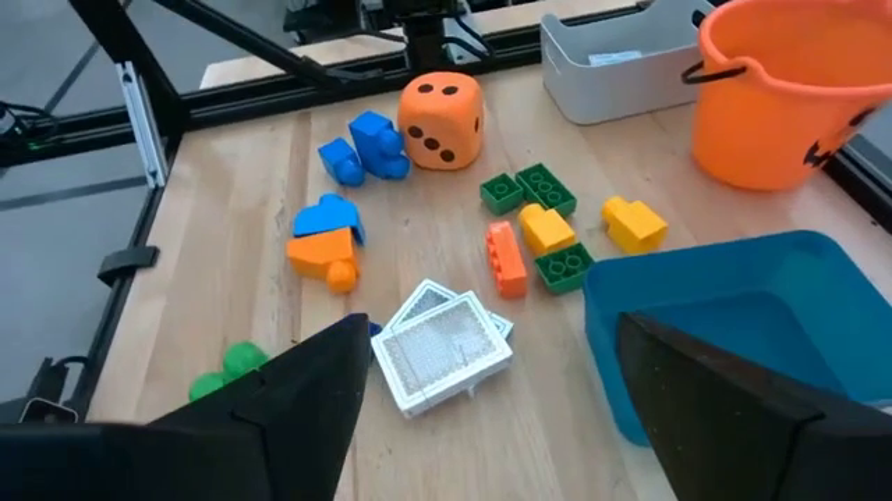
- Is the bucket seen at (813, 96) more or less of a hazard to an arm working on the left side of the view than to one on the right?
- Less.
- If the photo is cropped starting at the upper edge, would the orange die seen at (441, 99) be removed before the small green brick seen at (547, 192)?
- Yes.
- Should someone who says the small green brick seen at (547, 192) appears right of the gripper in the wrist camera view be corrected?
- No.
